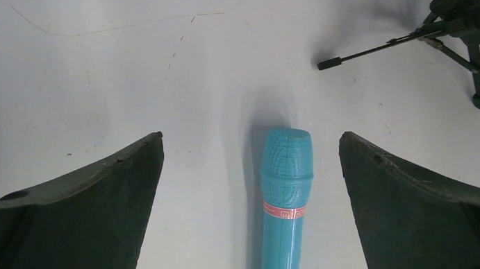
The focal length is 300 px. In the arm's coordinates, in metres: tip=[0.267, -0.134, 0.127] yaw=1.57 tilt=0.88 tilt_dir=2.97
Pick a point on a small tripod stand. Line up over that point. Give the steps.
Small tripod stand: at (467, 17)
Spot straight below the gripper: (225, 123)
Offset right in the picture ≈ 0.186 m
Offset up in the picture ≈ 0.085 m
Picture right, in the arm's axes = (cos(yaw), sin(yaw)) = (cos(1.57), sin(1.57)) = (0.001, 1.000)
Picture up, in the arm's axes = (-sin(yaw), cos(yaw)) = (-1.000, 0.001)
Move = offset right · picture right + offset up · picture up = 0.186 · (0.001, 1.000) + 0.085 · (-1.000, 0.001) = (-0.085, 0.186) m
Goal = tip + move = (0.267, -0.134) + (-0.085, 0.186) = (0.182, 0.052) m
Distance to move = √((-0.085)² + 0.186²) = 0.205 m
Lined up to begin with (within 0.02 m)? 0.205 ≥ 0.02, so no
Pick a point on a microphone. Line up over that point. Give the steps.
Microphone: at (287, 154)
Spot straight below the gripper: (225, 123)
Offset right in the picture ≈ 0.045 m
Offset up in the picture ≈ -0.023 m
Picture right, in the arm's axes = (cos(yaw), sin(yaw)) = (cos(1.57), sin(1.57)) = (0.001, 1.000)
Picture up, in the arm's axes = (-sin(yaw), cos(yaw)) = (-1.000, 0.001)
Move = offset right · picture right + offset up · picture up = 0.045 · (0.001, 1.000) + (-0.023) · (-1.000, 0.001) = (0.023, 0.045) m
Goal = tip + move = (0.267, -0.134) + (0.023, 0.045) = (0.290, -0.089) m
Distance to move = √(0.023² + 0.045²) = 0.051 m
Lined up to begin with (within 0.02 m)? 0.051 ≥ 0.02, so no
